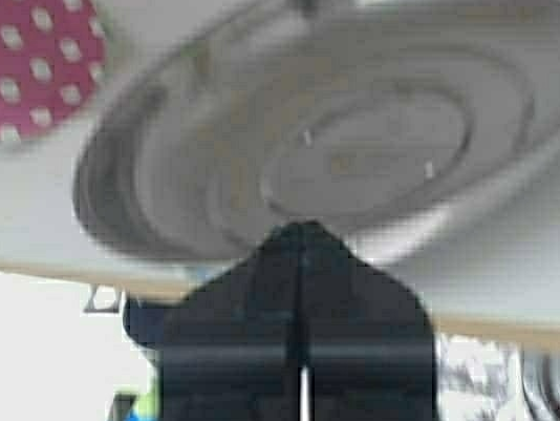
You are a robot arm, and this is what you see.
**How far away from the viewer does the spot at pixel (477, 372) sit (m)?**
around 0.534 m

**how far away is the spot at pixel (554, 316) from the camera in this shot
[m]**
around 0.230 m

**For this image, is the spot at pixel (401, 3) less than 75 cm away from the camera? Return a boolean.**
true

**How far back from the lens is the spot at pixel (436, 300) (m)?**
around 0.257 m

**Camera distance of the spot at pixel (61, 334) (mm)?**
around 856 mm

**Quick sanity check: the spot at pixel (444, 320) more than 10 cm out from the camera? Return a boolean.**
true

